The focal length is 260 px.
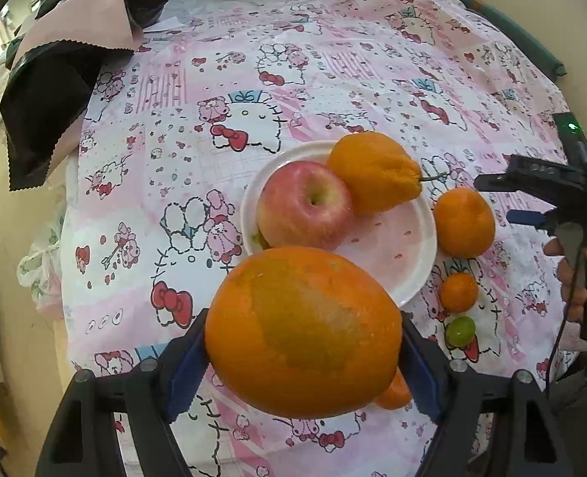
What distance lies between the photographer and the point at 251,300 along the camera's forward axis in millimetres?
84

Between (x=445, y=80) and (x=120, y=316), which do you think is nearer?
(x=120, y=316)

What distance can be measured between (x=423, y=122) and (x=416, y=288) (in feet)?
0.903

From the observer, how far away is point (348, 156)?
220 millimetres

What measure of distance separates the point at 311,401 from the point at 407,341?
43mm

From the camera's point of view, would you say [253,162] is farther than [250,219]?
Yes

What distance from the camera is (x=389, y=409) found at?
172 millimetres

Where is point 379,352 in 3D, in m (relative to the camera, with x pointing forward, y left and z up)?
(0.080, -0.030, -0.040)

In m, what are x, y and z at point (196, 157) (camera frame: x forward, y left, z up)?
(0.277, 0.115, 0.096)

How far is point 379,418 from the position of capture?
18.3 cm

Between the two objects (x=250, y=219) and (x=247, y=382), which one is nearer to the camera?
(x=247, y=382)

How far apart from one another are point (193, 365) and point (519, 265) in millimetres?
391

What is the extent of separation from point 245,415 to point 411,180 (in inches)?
9.88

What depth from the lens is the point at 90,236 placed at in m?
0.228

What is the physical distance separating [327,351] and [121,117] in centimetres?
40.5

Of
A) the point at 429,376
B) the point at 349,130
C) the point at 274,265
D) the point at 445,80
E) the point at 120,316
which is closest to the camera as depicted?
the point at 429,376

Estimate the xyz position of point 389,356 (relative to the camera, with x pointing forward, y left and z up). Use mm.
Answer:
(82, -35, -43)

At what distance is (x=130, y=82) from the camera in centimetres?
30.7

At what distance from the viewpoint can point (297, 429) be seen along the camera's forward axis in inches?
6.92

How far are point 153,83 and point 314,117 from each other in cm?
27.8

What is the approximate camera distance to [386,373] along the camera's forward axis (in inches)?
3.18

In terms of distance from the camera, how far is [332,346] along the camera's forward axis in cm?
7.6

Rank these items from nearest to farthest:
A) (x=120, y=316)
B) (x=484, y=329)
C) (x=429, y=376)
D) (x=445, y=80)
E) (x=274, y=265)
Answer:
(x=429, y=376) < (x=274, y=265) < (x=120, y=316) < (x=484, y=329) < (x=445, y=80)
